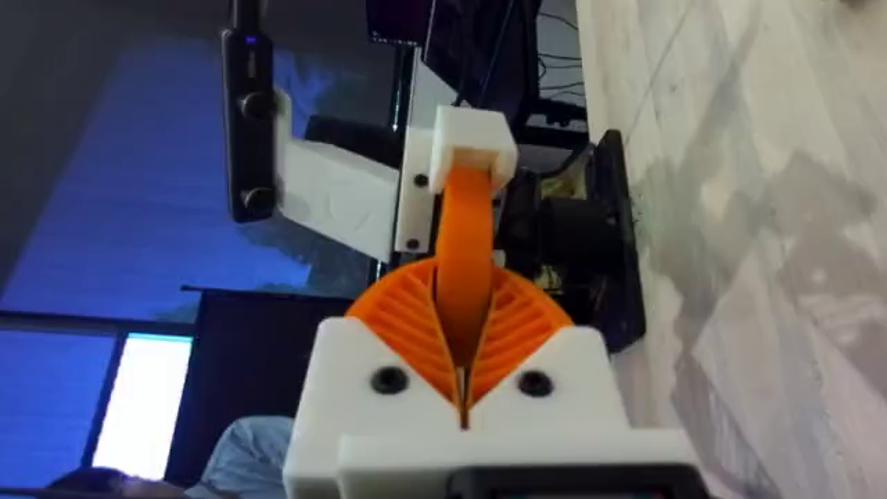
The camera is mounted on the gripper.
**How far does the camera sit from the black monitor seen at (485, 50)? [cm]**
about 98.9 centimeters

